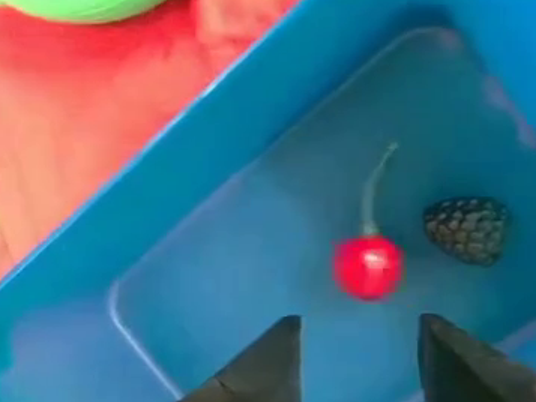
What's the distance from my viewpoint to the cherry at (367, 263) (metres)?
About 0.161m.

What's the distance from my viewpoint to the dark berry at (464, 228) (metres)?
About 0.162m.

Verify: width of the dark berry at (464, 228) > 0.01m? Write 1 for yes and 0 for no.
1

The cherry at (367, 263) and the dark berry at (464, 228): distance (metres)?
About 0.035m.

